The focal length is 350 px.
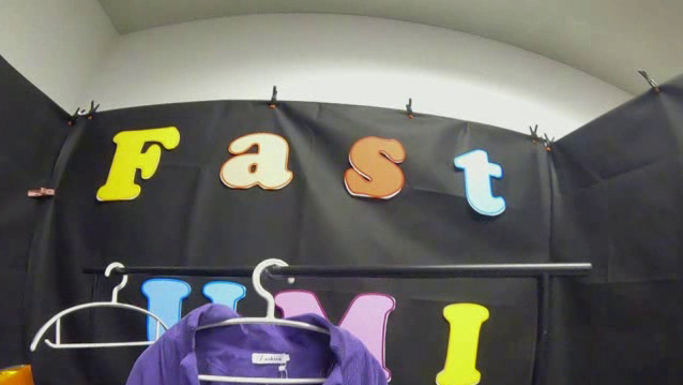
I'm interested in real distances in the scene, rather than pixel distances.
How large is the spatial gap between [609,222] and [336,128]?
97.5 centimetres

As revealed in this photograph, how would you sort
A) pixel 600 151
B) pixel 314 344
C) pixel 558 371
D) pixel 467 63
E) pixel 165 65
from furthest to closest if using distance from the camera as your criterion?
pixel 467 63
pixel 165 65
pixel 600 151
pixel 558 371
pixel 314 344

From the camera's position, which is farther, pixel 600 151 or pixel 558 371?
pixel 600 151

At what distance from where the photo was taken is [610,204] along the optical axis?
2.907 feet

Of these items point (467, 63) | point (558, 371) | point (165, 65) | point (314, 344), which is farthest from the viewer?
point (467, 63)

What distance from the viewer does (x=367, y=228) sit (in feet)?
3.366

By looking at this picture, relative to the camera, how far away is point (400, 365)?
85.0 centimetres

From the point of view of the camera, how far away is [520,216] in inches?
43.92

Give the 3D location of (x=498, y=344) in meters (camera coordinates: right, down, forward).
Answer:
(0.514, 0.522, 0.913)

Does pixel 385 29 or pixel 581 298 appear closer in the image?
pixel 581 298

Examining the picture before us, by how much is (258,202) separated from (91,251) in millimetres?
569

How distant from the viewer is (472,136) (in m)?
1.229

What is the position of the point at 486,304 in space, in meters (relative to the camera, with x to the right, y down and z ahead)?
(0.468, 0.378, 0.966)

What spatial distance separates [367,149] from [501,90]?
3.444 feet

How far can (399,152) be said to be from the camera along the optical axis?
1140 millimetres

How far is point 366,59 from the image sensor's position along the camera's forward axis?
1616mm

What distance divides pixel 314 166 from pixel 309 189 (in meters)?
0.090

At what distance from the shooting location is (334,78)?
153.3 centimetres

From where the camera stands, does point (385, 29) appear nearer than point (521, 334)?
No

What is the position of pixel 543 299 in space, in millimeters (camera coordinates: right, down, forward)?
(228, 121, 318)

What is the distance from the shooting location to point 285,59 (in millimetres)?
1562

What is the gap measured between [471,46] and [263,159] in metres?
1.531

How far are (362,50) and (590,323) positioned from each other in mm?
1661
